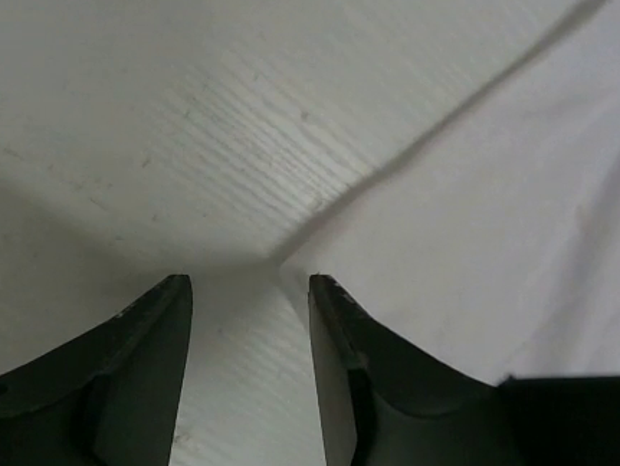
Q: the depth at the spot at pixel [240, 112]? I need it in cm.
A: Roughly 15.1 centimetres.
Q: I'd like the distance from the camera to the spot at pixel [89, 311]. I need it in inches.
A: I'd estimate 5.6 inches.
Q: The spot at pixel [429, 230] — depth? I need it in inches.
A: Its depth is about 7.2 inches.
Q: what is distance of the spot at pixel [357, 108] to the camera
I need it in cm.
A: It's roughly 16.5 centimetres from the lens.
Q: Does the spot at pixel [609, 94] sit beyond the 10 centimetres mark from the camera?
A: yep
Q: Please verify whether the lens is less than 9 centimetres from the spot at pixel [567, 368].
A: nope
